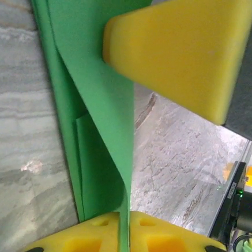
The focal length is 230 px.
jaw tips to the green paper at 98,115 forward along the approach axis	0.6 centimetres.
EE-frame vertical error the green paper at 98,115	4.5 centimetres up.
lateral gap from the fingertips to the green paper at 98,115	0.8 centimetres to the left.
